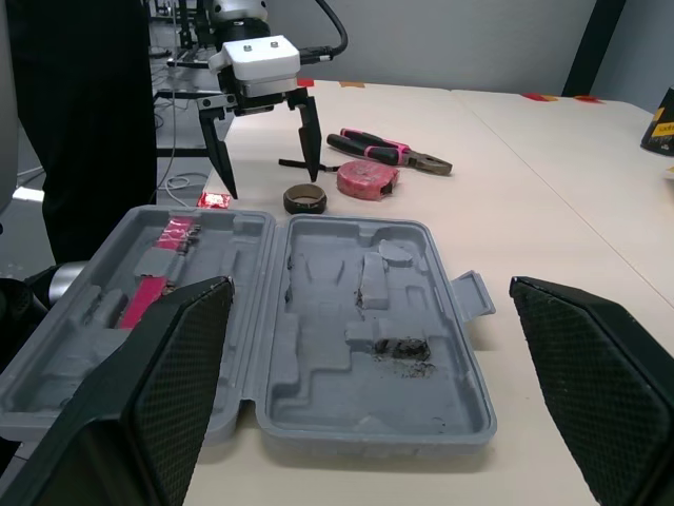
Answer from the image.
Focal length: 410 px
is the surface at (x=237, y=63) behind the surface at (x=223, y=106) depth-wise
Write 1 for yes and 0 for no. 0
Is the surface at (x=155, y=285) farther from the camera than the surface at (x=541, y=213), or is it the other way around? the surface at (x=541, y=213)
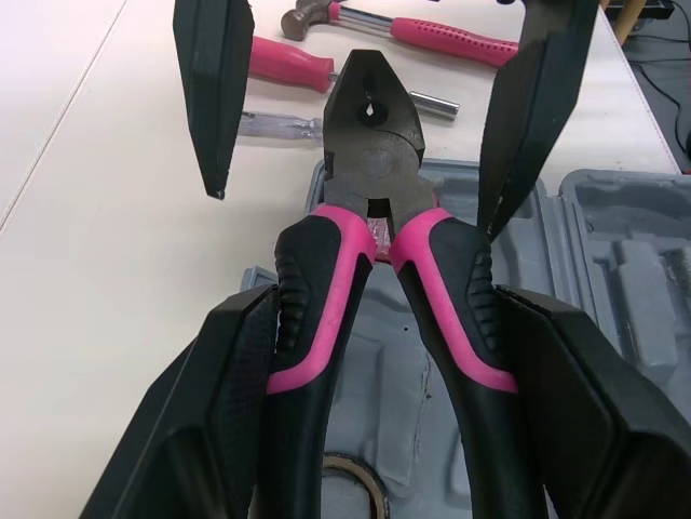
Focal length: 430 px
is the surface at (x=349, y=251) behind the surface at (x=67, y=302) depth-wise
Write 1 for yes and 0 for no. 0
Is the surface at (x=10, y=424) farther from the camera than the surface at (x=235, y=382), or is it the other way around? the surface at (x=10, y=424)
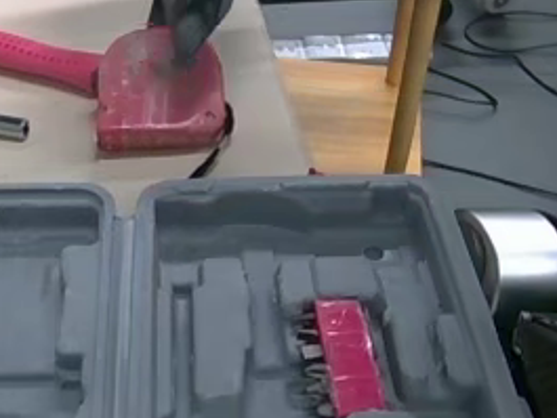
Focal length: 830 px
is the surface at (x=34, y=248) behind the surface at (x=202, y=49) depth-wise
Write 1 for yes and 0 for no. 0
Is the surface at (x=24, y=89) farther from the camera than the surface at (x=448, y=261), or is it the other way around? the surface at (x=24, y=89)
